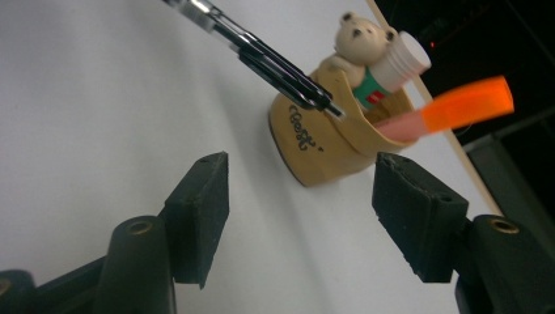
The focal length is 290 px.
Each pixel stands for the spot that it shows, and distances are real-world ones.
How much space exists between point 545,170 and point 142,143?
1730mm

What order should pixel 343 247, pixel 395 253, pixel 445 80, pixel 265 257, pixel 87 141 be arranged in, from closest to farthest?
pixel 87 141
pixel 265 257
pixel 343 247
pixel 395 253
pixel 445 80

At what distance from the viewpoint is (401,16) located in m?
1.345

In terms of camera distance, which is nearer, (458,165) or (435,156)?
(435,156)

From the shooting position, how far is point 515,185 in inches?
52.53

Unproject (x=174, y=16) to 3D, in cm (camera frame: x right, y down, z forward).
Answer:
(-7.9, -10.8, 21.8)

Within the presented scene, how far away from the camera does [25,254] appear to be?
0.114 m

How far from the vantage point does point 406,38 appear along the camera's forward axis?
0.161m

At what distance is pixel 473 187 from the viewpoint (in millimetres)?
376

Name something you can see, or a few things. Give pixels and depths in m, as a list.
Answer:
- pen [275, 62]: 0.130 m
- orange marker [458, 104]: 0.149 m
- white tube [402, 62]: 0.159 m
- holder [314, 140]: 0.183 m

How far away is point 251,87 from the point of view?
230 millimetres

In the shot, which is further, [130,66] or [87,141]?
[130,66]

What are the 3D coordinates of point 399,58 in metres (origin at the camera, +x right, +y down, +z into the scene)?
(0.069, -0.055, 0.158)

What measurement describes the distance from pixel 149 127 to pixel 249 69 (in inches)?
4.05

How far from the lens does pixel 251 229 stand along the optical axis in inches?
6.85

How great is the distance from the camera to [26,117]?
135 mm

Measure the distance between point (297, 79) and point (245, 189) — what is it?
0.082 m

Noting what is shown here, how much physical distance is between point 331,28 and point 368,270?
11.34 inches
